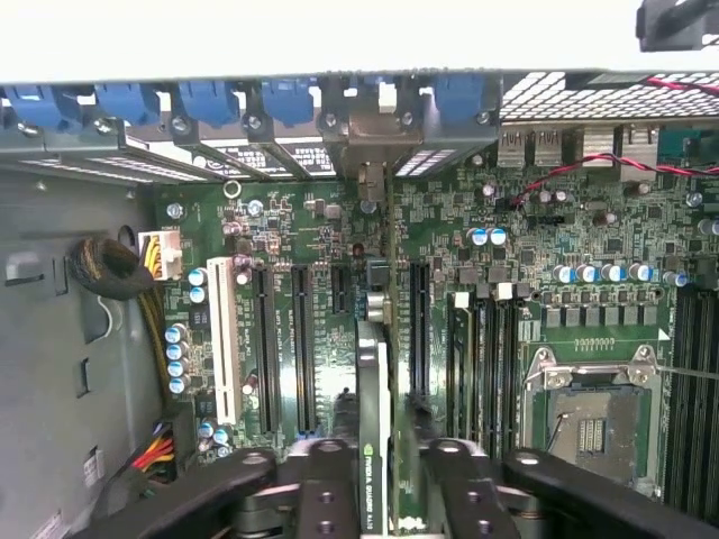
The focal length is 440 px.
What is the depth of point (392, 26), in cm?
7.6
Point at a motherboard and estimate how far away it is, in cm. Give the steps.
Position in the image: (537, 319)
Opposite edges: (172, 364), (695, 327)
Apparent size = √((695 − 172)² + (364 − 327)²) = 524 px
Physical size ≈ 27.9 cm
Depth = focal length × physical size ÷ apparent size = 440 × 27.9 ÷ 524 = 23.4 cm
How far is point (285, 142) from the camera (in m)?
0.126
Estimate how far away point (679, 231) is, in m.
0.232
